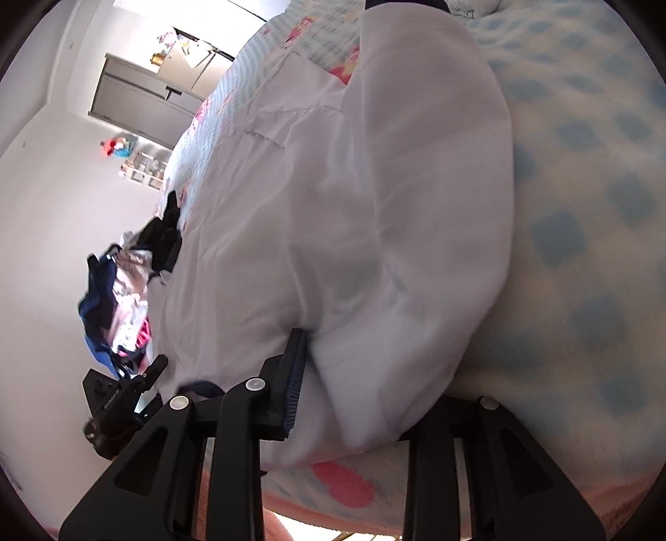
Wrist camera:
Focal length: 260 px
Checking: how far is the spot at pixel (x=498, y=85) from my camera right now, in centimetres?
5.9

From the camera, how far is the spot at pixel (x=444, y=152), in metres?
0.071

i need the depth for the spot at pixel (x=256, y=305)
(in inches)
5.2

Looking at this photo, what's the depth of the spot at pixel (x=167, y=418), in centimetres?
5.6

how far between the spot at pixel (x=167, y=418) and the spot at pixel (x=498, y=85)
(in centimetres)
15.7

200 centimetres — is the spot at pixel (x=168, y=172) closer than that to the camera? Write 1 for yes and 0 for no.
1

